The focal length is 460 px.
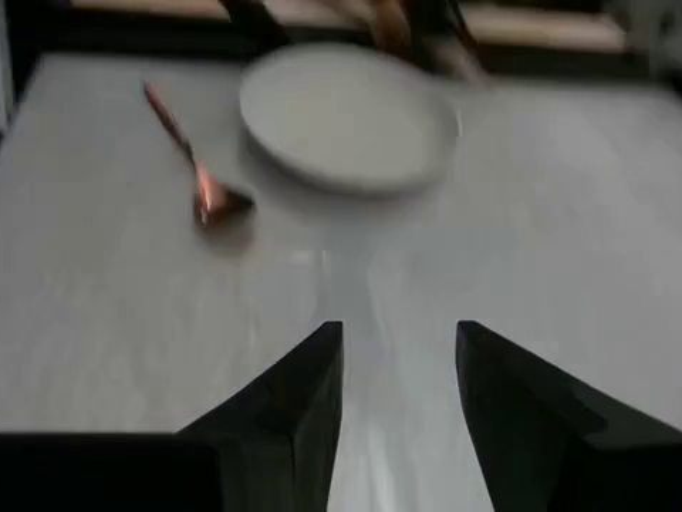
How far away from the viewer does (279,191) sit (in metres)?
0.36

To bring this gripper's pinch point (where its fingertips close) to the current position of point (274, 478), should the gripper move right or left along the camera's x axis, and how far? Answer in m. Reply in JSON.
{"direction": "left", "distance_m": 0.022}

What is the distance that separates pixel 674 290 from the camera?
0.36 meters

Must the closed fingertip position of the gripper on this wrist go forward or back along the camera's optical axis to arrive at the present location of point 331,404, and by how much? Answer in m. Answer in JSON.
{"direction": "back", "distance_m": 0.020}

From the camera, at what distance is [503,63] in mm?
535

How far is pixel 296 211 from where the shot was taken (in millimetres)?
350

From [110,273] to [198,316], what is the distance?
0.06 m

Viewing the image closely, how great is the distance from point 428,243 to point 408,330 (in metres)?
0.08

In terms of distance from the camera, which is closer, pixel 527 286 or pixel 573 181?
pixel 527 286

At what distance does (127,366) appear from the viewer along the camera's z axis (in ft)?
0.84

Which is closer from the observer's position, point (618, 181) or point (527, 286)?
point (527, 286)

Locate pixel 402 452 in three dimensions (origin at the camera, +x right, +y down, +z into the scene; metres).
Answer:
(0.034, 0.107, 0.248)

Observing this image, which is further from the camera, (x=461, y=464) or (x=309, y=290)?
(x=309, y=290)

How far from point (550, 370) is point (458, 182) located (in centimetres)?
34.3

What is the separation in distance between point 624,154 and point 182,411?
0.49 meters

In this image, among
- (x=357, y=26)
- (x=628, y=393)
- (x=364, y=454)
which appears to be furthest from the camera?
(x=357, y=26)

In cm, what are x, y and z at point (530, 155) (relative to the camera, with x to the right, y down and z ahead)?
(18.8, -9.9, 44.7)

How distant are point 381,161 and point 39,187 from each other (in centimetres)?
25.8

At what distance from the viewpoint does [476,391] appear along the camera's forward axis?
88mm

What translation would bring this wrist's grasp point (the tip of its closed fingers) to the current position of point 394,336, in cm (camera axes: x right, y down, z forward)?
(2.0, 3.3, 18.6)

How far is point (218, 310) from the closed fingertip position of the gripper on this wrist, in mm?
200

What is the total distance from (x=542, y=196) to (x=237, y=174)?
267mm

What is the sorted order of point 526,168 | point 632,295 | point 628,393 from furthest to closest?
point 526,168 > point 632,295 > point 628,393

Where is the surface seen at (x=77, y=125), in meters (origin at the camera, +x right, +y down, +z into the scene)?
(-0.211, -0.104, 0.373)

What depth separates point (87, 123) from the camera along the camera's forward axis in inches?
14.84

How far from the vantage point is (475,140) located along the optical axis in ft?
1.48

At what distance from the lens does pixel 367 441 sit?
249 mm
